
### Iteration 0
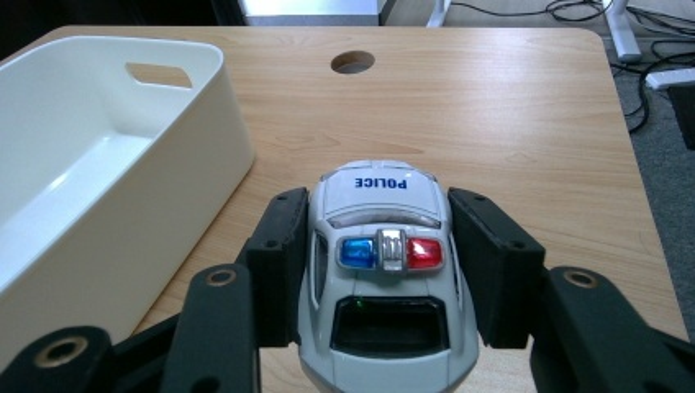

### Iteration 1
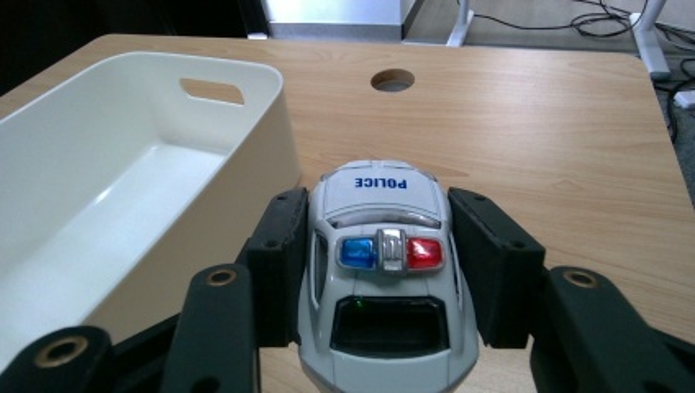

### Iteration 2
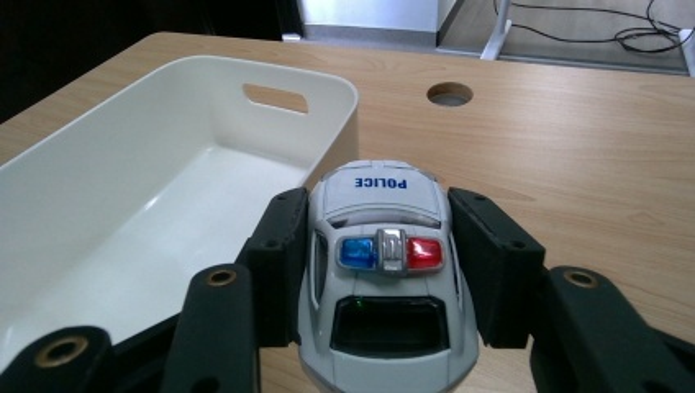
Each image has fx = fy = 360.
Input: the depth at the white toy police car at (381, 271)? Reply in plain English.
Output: It's about 7.6 cm away.
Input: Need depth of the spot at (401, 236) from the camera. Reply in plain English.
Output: 7.8 cm from the camera.
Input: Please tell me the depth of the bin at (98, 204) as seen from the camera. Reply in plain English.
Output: Roughly 29.5 cm.
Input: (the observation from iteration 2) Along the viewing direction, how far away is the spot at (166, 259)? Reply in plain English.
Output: It's roughly 28.6 cm from the lens.
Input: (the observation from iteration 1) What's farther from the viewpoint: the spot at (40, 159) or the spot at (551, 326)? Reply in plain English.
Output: My answer is the spot at (40, 159).
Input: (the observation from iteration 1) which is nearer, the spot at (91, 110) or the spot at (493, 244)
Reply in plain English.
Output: I'd say the spot at (493, 244).
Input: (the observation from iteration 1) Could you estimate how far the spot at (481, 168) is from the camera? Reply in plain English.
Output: It's roughly 29.8 cm from the lens.
